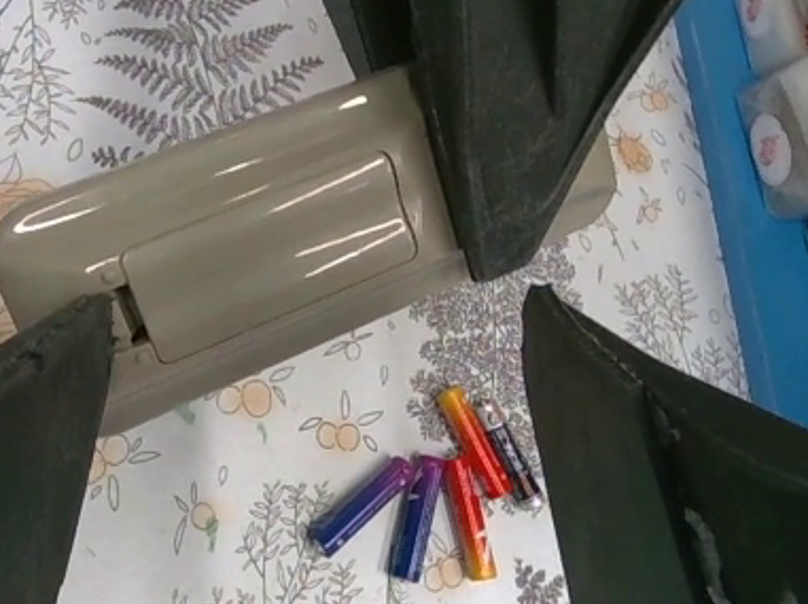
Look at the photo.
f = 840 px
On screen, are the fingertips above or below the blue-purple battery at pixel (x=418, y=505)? Above
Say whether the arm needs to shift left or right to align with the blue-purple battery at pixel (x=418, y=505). Right
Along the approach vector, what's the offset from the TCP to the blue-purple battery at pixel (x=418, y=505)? About 0.027 meters
